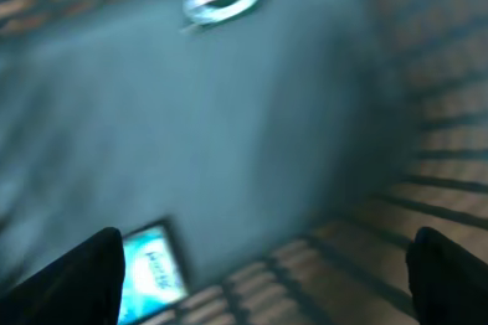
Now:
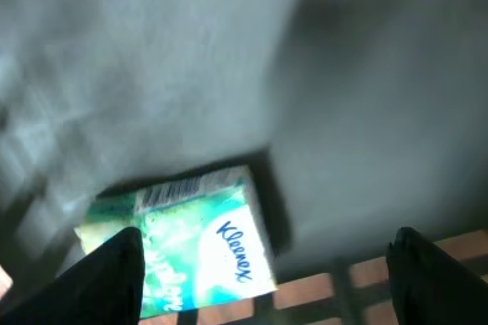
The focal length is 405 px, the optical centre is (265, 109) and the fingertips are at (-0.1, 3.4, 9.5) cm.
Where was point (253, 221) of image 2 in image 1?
[169, 256]
